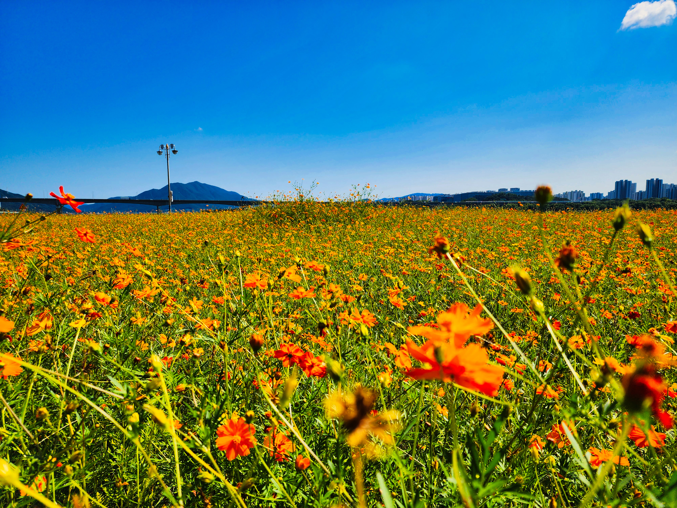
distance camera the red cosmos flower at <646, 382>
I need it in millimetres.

About 179 millimetres.

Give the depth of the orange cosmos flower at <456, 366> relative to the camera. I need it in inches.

About 9 inches.

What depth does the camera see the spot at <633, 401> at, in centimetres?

About 18 centimetres.

